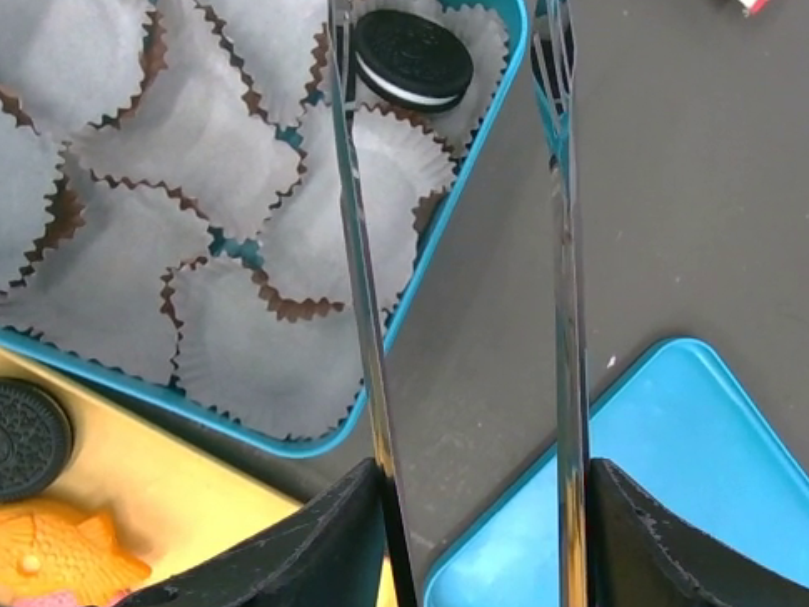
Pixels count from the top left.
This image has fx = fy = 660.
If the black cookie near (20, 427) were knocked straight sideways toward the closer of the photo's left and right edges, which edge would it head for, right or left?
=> left
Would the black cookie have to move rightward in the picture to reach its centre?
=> yes
